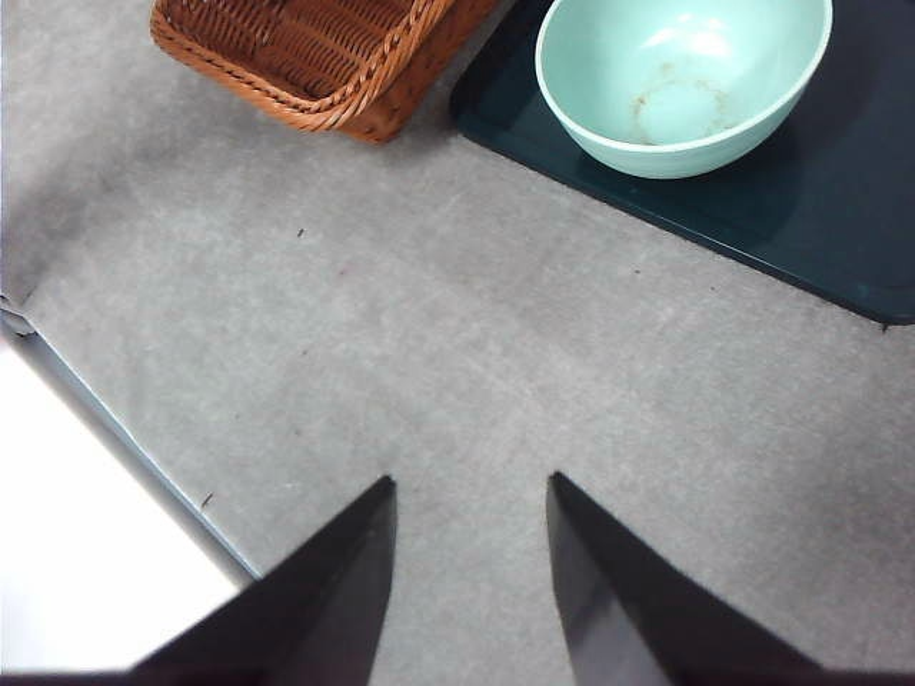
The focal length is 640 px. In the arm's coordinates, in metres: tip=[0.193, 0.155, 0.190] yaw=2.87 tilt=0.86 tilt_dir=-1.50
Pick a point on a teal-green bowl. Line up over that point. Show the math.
Teal-green bowl: pixel (668, 89)
Spot straight below the gripper: (614, 571)
Gap right in the image ≈ 0.050 m
Gap up in the image ≈ 0.227 m
Image right, in the arm's axes = (cos(yaw), sin(yaw)) = (cos(2.87), sin(2.87)) = (-0.963, 0.268)
Image up, in the arm's axes = (-sin(yaw), cos(yaw)) = (-0.268, -0.963)
Move = gap right × image right + gap up × image up = 0.050 × (-0.963, 0.268) + 0.227 × (-0.268, -0.963) = (-0.109, -0.205) m
Target = tip + move = (0.193, 0.155) + (-0.109, -0.205) = (0.084, -0.050) m
Distance to move = √((-0.109)² + (-0.205)²) = 0.232 m
Lined up already (within 0.02 m)? 0.232 ≥ 0.02, so no
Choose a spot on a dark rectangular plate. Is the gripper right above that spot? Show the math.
Dark rectangular plate: pixel (815, 207)
Spot straight below the gripper: (614, 571)
Gap right in the image ≈ 0.103 m
Gap up in the image ≈ 0.149 m
Image right, in the arm's axes = (cos(yaw), sin(yaw)) = (cos(2.87), sin(2.87)) = (-0.963, 0.268)
Image up, in the arm's axes = (-sin(yaw), cos(yaw)) = (-0.268, -0.963)
Move = gap right × image right + gap up × image up = 0.103 × (-0.963, 0.268) + 0.149 × (-0.268, -0.963) = (-0.139, -0.116) m
Target = tip + move = (0.193, 0.155) + (-0.139, -0.116) = (0.054, 0.039) m
Distance to move = √((-0.139)² + (-0.116)²) = 0.181 m
Lined up (within 0.02 m)? 0.181 ≥ 0.02, so no
